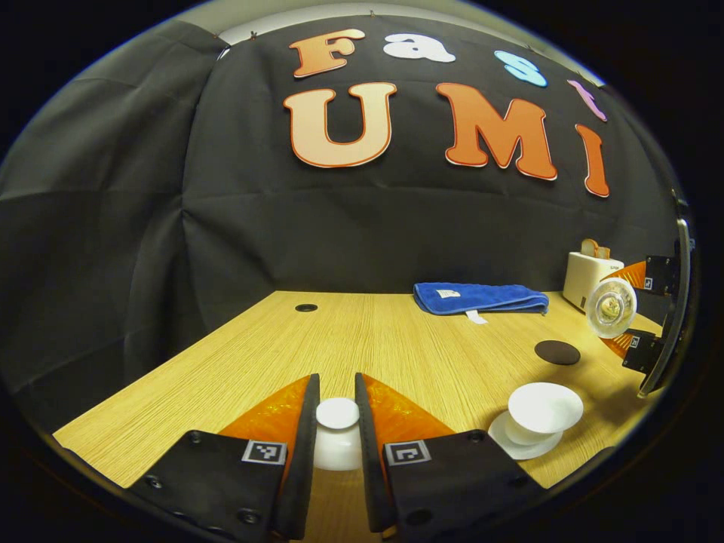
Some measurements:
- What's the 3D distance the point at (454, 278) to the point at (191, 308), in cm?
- ~80.3 centimeters
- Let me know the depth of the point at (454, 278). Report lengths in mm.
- ~675 millimeters
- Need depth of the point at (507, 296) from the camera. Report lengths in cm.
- ~55.5 centimeters
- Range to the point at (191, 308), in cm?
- ~59.7 centimeters
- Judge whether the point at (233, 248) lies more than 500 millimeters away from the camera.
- yes
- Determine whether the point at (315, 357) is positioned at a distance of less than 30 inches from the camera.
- yes
